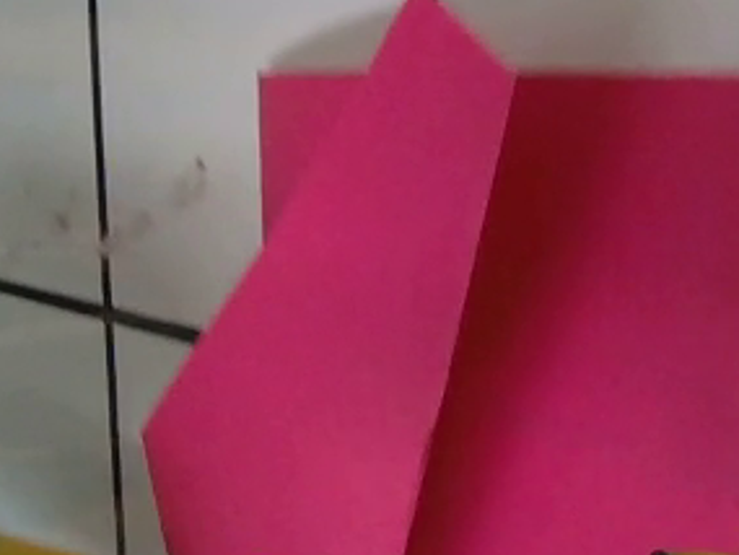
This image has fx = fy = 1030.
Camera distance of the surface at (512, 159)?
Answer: 14.1 centimeters
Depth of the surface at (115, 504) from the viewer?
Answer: 24.2 centimeters
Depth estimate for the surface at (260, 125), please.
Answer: 18.4 centimeters
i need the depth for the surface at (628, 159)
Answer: 12.8 centimeters
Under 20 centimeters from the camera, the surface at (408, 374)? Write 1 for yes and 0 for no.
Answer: 1
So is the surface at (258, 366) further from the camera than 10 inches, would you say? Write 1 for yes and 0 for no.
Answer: 0
